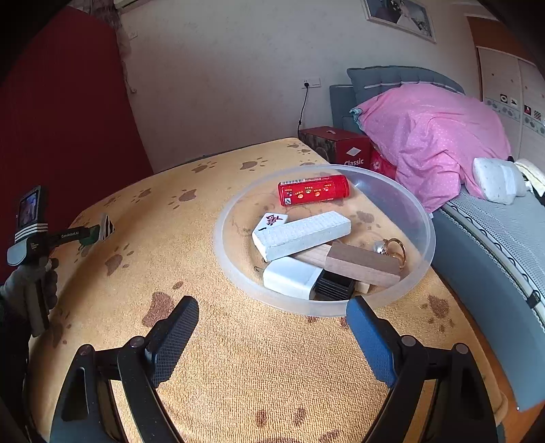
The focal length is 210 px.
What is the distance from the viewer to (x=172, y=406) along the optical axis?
0.353 feet

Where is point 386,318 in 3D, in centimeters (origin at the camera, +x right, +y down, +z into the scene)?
(8.9, 6.2, 14.1)

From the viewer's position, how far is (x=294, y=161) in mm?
394

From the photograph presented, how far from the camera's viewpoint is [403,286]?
4.87 inches

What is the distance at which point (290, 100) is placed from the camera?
1359mm

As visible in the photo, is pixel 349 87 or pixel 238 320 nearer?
pixel 238 320

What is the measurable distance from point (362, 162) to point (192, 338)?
1.38 meters

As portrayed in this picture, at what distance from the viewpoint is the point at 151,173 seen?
1385 millimetres

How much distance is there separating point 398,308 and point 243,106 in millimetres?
1621

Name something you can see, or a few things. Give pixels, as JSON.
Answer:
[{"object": "clear round plastic bowl", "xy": [417, 218]}]

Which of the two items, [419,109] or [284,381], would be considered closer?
[284,381]

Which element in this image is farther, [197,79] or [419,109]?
[197,79]

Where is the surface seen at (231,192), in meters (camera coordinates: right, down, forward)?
(-0.069, -0.078, 0.333)

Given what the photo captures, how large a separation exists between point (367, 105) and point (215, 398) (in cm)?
167.8

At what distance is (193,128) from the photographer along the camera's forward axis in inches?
52.90

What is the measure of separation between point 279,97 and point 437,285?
164.2 cm

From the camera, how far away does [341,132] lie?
1262 mm

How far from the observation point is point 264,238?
0.18 metres
